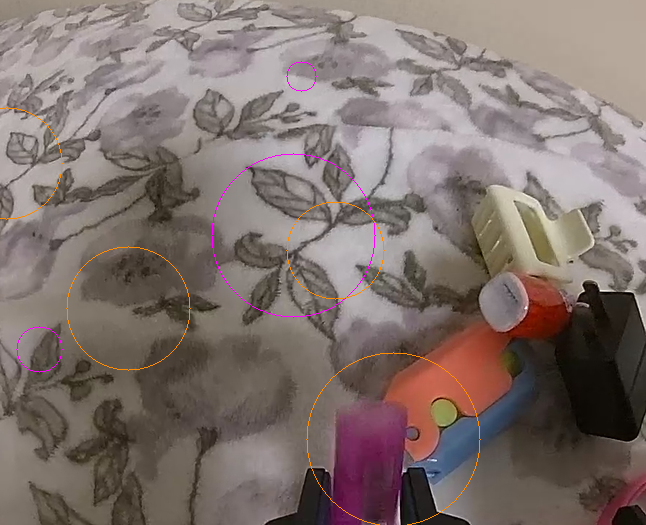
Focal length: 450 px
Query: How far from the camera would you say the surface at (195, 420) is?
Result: 16.2 cm
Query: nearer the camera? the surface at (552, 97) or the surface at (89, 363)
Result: the surface at (89, 363)
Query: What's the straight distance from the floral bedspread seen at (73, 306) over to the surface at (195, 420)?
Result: 8.6 cm
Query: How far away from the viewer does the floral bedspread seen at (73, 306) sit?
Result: 18.9 cm
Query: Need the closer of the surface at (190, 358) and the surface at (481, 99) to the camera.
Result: the surface at (190, 358)
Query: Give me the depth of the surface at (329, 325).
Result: 18.6 cm
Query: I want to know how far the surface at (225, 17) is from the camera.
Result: 34.8 cm
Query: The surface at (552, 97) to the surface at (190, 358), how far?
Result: 30.7 cm
